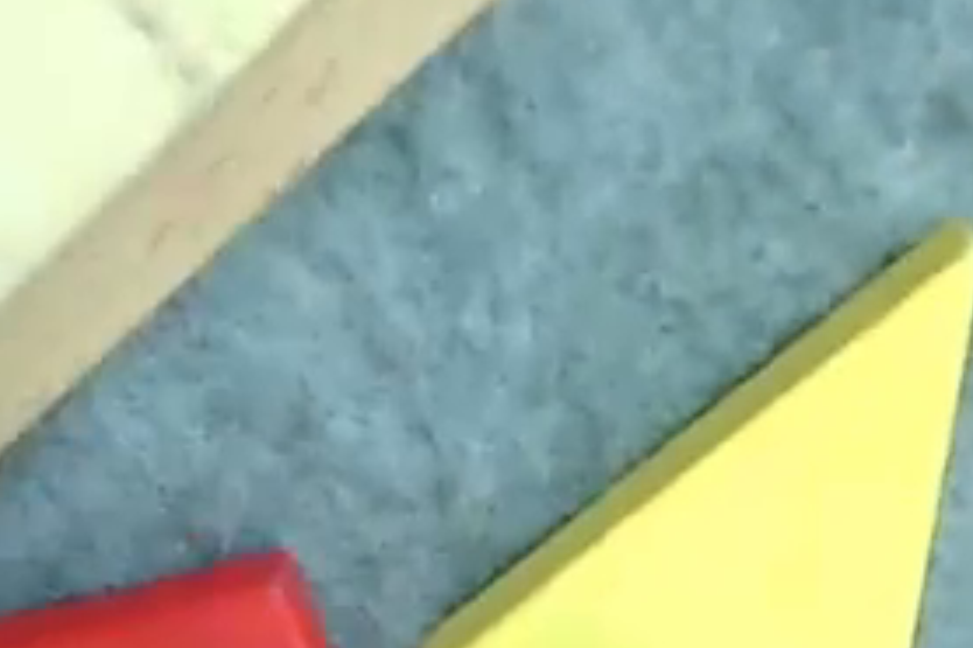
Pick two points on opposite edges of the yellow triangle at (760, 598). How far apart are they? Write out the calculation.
Actual size ~ 3.9 cm
Endpoints: (539, 550), (915, 633)
Size in pixels = sqrt((915 - 539)**2 + (633 - 550)**2) = 385 px
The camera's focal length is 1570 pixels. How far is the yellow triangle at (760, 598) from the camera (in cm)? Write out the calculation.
Depth = focal length * actual size / size in pixels = 1570 * 3.9 / 385 = 15.9 cm
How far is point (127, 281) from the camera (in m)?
0.145
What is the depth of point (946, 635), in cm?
16.7
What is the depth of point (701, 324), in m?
0.153
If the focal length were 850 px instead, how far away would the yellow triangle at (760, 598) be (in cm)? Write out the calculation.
Depth = focal length * actual size / size in pixels = 850 * 3.9 / 385 = 8.6 cm
